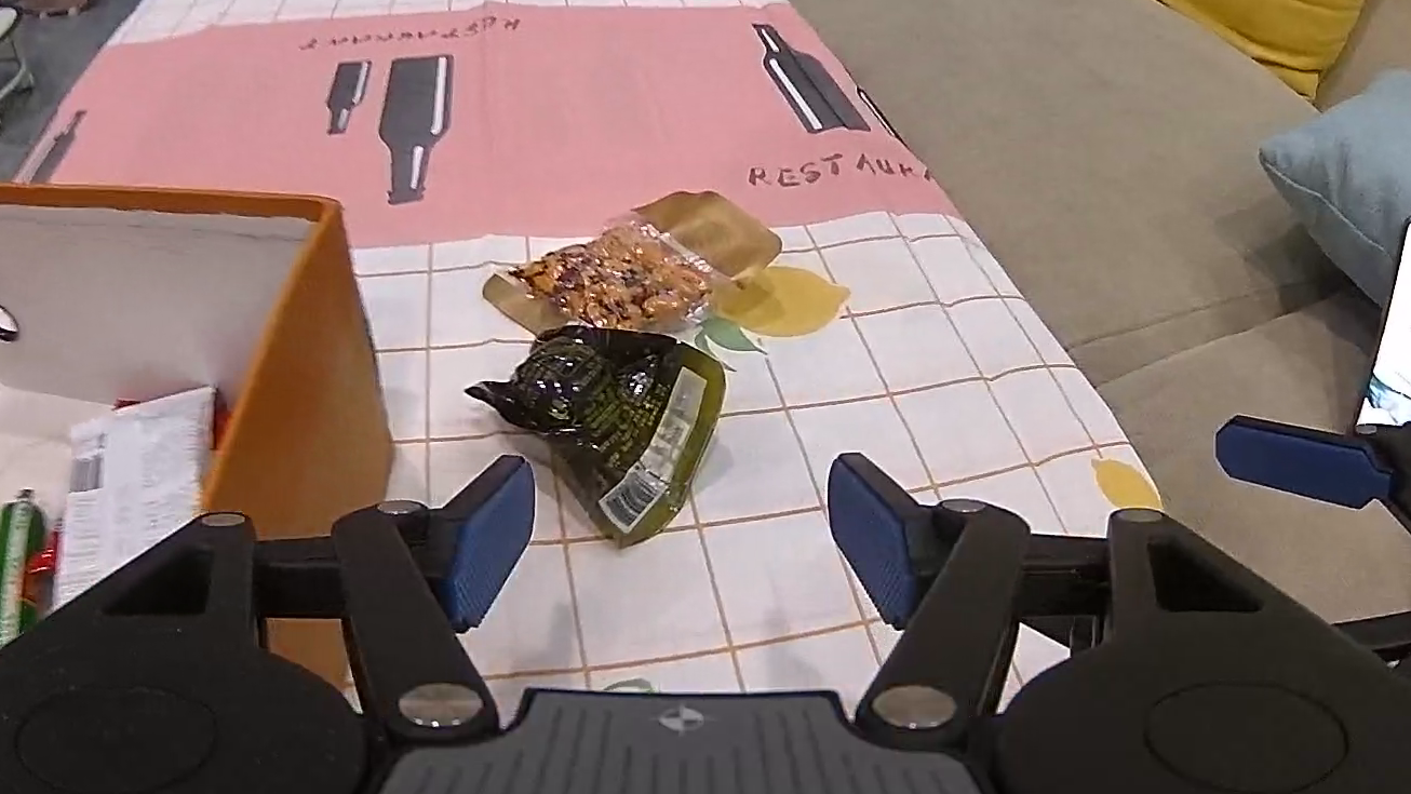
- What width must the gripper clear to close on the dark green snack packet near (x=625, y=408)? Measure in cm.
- Approximately 8.1 centimetres.
